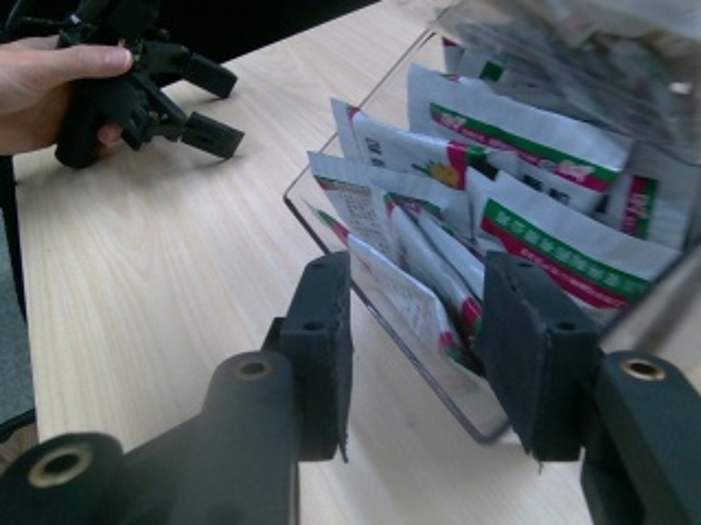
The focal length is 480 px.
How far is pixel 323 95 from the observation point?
0.413 metres

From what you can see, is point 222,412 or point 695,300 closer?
point 222,412

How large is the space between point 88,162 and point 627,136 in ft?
1.303

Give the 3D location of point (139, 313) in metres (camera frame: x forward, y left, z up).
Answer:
(0.279, 0.121, -0.030)

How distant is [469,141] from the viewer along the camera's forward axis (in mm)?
150

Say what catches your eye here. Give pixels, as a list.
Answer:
- white sachet (401, 289)

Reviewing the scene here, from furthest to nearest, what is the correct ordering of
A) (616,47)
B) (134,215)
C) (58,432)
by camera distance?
(134,215), (58,432), (616,47)

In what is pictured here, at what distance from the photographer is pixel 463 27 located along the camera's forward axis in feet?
0.520

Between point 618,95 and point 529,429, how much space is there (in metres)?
0.078

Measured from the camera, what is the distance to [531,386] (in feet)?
0.254

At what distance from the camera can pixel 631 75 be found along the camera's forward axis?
0.310 feet

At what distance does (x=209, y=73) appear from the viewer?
16.48 inches

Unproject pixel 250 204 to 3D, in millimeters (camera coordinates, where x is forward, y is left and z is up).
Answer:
(328, 67, 40)

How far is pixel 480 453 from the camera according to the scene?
0.628 ft

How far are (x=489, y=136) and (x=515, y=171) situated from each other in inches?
0.54

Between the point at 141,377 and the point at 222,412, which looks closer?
the point at 222,412

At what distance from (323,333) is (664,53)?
7.7 centimetres

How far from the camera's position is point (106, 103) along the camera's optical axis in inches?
12.83
